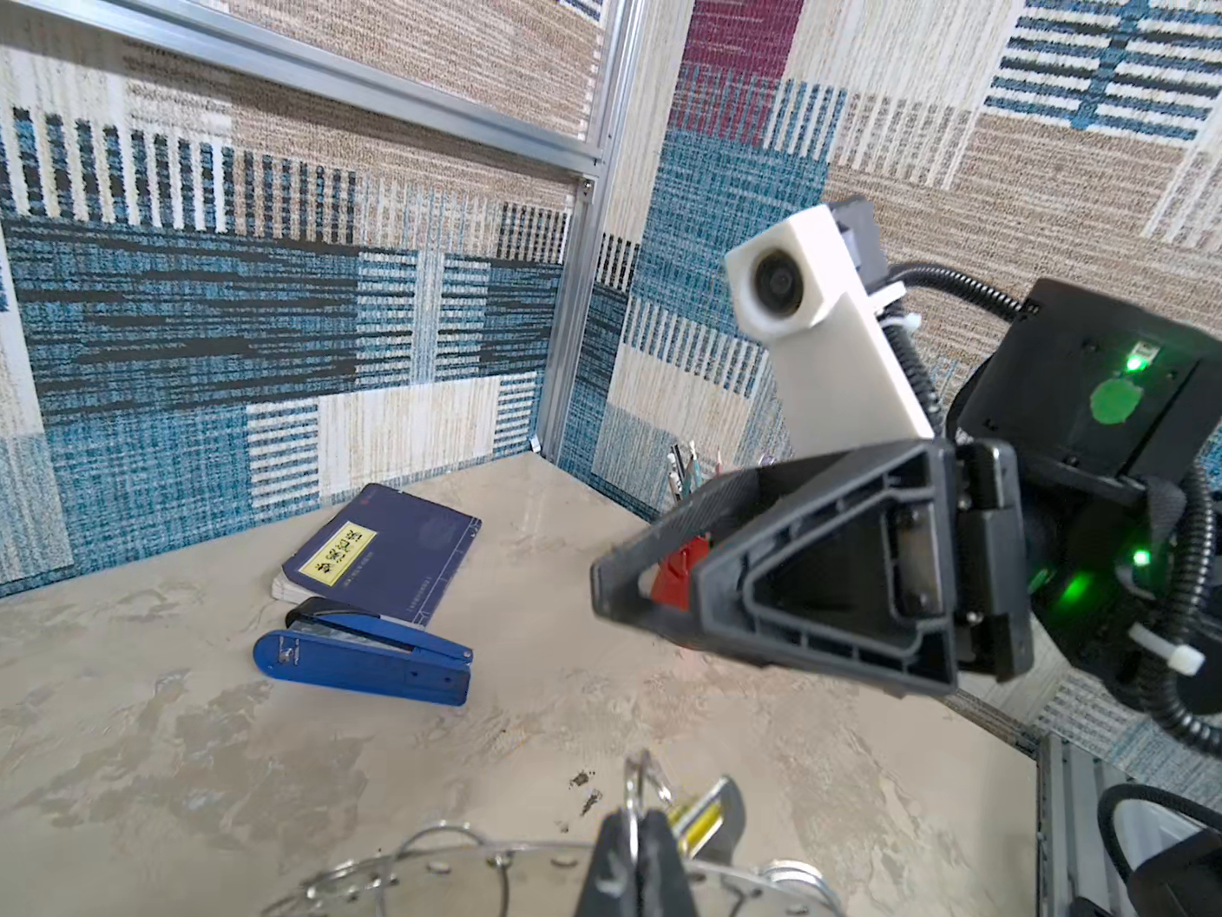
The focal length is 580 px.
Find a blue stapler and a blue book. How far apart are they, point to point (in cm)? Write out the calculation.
Blue stapler: at (338, 645), depth ≈ 43.1 cm
Blue book: at (390, 548), depth ≈ 57.7 cm
Offset in the image plane ≈ 6.1 cm
Depth offset = 57.7 − 43.1 = 14.6 cm
Straight-line distance = √(offset in the image plane² + depth offset²) = √(6.1² + 14.6²) = 15.8 cm
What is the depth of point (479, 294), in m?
0.723
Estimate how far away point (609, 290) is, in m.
0.814
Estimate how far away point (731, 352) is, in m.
0.735
